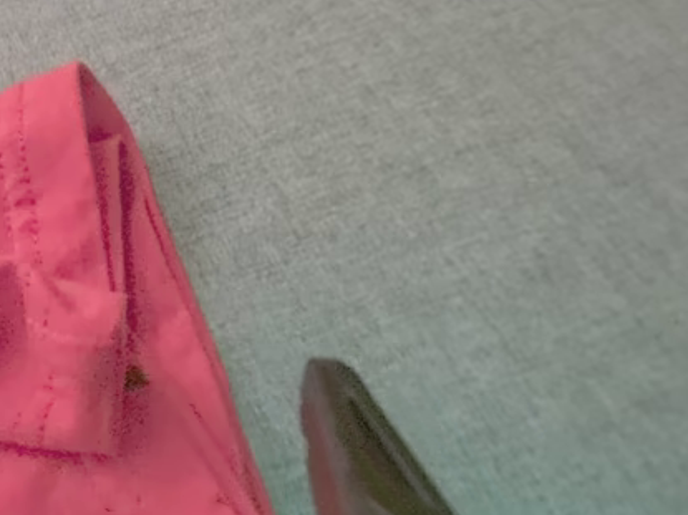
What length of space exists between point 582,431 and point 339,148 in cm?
7.3

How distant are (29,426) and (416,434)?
0.07m

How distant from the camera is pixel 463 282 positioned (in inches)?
6.33

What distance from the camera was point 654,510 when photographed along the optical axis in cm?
14.0

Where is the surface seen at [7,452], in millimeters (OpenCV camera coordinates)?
(-53, 31, 122)

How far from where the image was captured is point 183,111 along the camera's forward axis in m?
0.19

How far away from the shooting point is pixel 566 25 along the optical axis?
0.20 meters

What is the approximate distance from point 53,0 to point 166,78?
0.05 m

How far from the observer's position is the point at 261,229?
0.551 ft

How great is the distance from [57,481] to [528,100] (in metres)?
0.12

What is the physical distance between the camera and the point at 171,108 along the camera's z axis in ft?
0.61

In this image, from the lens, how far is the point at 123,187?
0.16 metres

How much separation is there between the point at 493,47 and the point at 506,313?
0.07 metres

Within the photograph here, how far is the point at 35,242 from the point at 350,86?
0.08 meters

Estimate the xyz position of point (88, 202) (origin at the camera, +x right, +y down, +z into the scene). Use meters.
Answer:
(-0.045, -0.010, 0.141)

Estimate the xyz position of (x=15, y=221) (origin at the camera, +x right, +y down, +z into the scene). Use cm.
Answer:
(-5.8, -0.7, 13.8)

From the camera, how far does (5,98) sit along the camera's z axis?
0.15 meters

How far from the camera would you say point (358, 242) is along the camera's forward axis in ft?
0.54
